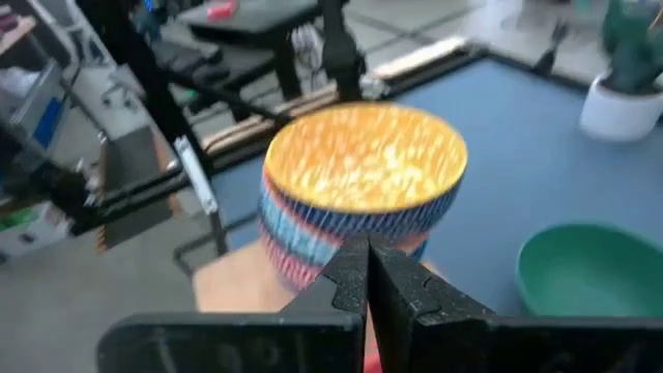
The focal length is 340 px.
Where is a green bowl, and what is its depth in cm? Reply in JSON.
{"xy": [587, 267], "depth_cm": 38.1}
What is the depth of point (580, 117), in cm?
59.6
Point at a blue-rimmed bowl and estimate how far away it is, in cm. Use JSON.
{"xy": [367, 160], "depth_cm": 26.0}
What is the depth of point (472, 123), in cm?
66.9
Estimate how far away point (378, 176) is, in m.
0.26
